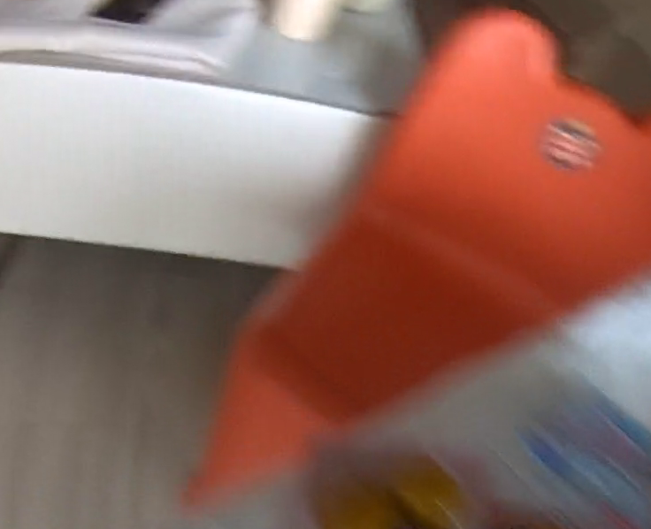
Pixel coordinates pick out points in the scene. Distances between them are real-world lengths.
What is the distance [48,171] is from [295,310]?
1.207ft

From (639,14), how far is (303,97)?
41.60 inches

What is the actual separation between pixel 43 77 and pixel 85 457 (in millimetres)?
442

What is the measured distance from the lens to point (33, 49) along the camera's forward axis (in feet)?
2.07

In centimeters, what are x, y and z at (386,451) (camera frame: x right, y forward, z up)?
(2.3, 25.1, -7.3)

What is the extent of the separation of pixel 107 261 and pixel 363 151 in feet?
1.55

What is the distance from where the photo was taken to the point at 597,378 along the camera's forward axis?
1.017ft

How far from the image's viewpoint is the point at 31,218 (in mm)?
787

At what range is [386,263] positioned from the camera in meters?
0.68

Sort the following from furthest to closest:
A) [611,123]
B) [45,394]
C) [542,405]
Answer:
[45,394] > [611,123] > [542,405]

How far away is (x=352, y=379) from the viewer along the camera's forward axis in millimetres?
563

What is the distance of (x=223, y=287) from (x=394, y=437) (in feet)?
2.51

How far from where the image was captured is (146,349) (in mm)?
890

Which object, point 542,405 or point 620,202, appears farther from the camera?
point 620,202

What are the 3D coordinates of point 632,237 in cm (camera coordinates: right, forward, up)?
(29.9, 60.4, 3.4)

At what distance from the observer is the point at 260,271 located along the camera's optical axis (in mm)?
1031

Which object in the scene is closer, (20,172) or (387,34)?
(20,172)

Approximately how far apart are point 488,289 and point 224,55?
0.38m

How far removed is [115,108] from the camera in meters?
0.68

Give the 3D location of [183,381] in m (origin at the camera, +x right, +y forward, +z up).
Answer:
(-0.194, 0.869, -0.150)

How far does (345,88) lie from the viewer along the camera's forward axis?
0.72 metres

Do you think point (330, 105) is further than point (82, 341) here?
No

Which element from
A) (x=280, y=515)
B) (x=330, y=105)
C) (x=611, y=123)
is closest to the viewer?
(x=280, y=515)
